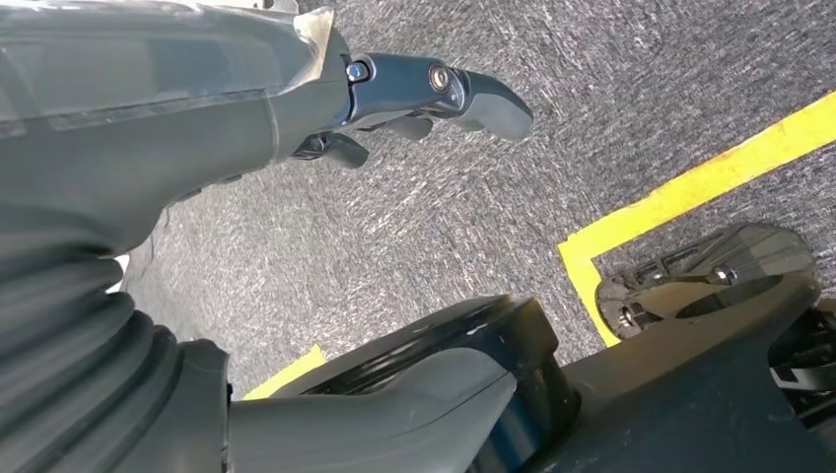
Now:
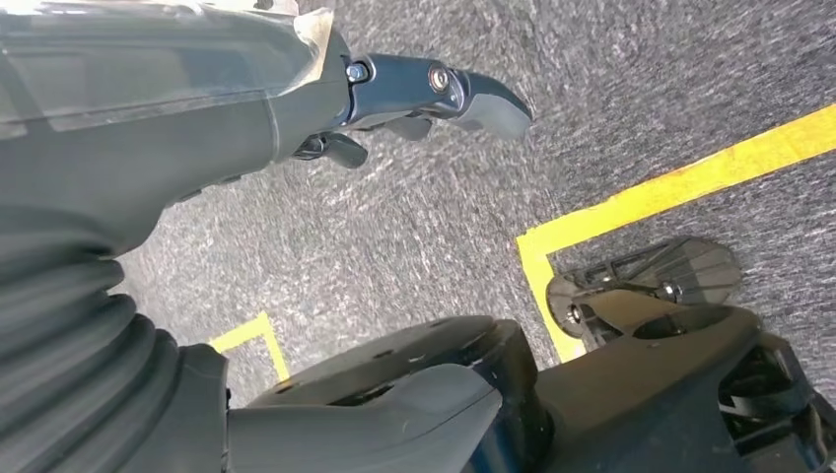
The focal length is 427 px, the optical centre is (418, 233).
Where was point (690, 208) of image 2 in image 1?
[742, 192]
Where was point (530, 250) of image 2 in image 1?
[574, 256]
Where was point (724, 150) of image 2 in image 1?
[772, 126]
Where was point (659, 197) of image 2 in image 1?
[705, 185]
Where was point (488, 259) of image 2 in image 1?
[531, 270]
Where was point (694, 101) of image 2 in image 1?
[730, 80]
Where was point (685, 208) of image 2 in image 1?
[736, 193]
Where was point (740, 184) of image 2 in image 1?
[797, 160]
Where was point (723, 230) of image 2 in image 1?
[784, 211]
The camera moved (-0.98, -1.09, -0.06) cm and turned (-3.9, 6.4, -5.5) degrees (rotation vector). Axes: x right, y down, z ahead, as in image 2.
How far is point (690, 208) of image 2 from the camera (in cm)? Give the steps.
Match in image 1: (742, 192)
Lens distortion: small
With the camera's turn undone = (742, 192) rotated by (3.9, -6.4, 5.5) degrees = (678, 194)
Shift in y = 194 - 208 = -14 px
Pixels from centre = 194 - 233 = -39 px
Depth = (focal length × move down - pixels from centre × move ahead) / shift = (427 × (-1.09) - (-39) × (-0.06)) / (-14) = (-465.43 - 2.34) / (-14) = -467.77 / (-14) = 33.4 cm
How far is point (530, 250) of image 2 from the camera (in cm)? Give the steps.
Match in image 1: (574, 256)
Lens distortion: small
With the camera's turn undone = (574, 256) rotated by (3.9, -6.4, 5.5) degrees = (520, 239)
Shift in y = 239 - 250 = -11 px
Pixels from centre = 239 - 233 = 6 px
Depth = (focal length × move down - pixels from centre × move ahead) / shift = (427 × (-1.09) - 6 × (-0.06)) / (-11) = (-465.43 - (-0.36)) / (-11) = -465.07 / (-11) = 42.3 cm
